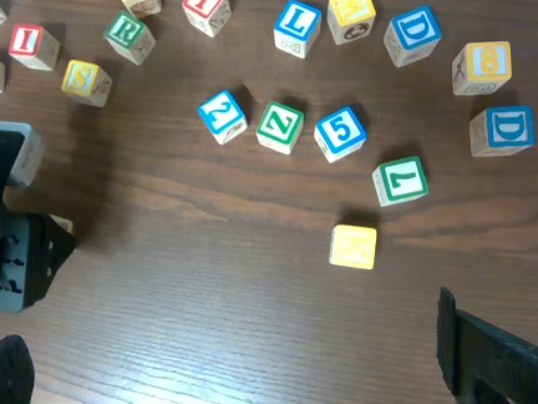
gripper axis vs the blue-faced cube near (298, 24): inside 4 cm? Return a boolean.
false
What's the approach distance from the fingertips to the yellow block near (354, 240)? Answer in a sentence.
Moving straight along its axis, the tool tip reaches the level of the yellow block near (354, 240) after 19.8 cm.
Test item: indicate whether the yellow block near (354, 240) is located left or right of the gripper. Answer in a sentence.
To reach the yellow block near (354, 240), the hand has to go right.
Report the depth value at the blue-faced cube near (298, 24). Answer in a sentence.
The photo places the blue-faced cube near (298, 24) at a depth of 33.4 cm.
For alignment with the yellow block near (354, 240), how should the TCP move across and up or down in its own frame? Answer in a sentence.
The in-plane displacement from the gripper axis to the yellow block near (354, 240) amounts to 9.9 cm right and 7.8 cm down.
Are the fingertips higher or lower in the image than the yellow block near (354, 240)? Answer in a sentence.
The fingertips are lower in the image.
